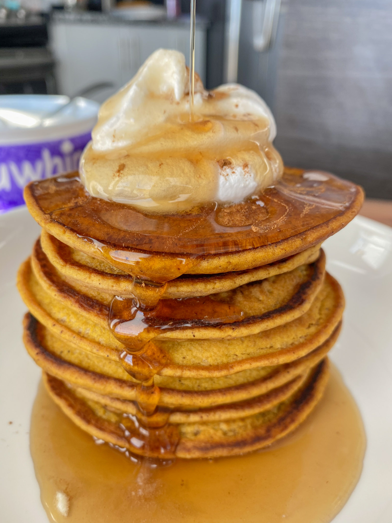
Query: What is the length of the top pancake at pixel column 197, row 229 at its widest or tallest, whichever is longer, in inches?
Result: 3.5 inches.
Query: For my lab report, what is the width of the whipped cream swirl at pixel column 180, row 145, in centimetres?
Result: 5.9 centimetres.
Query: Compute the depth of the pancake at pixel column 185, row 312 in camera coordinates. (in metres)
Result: 0.176 metres.
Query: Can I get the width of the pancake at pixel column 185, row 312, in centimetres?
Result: 9.9 centimetres.
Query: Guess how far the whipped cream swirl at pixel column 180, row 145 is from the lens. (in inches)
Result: 7.1 inches.
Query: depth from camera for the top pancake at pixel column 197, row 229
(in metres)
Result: 0.168 metres.
